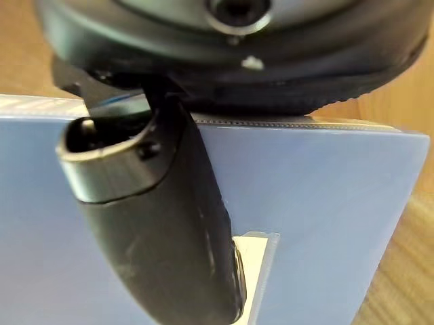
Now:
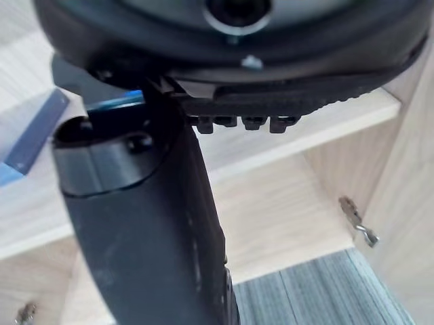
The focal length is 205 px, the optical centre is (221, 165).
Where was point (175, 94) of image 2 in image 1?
on the gripper
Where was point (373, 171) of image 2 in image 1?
hidden
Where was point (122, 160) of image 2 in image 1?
moved
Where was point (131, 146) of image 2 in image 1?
on the gripper
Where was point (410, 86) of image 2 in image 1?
hidden
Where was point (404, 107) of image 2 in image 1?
hidden
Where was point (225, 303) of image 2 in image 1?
on the gripper
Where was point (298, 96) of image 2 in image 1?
on the gripper
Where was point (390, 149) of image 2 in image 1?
hidden
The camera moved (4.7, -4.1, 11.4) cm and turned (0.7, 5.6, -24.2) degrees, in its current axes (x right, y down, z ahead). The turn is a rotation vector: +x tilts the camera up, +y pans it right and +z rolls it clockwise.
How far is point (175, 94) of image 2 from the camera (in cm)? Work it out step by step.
Same point in image 1: it moves with the camera, so can't triangulate
Depth by eye ~ 6.0 cm
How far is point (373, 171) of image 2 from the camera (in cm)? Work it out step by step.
Same point in image 1: hidden, so can't triangulate
Depth by eye ~ 27.4 cm
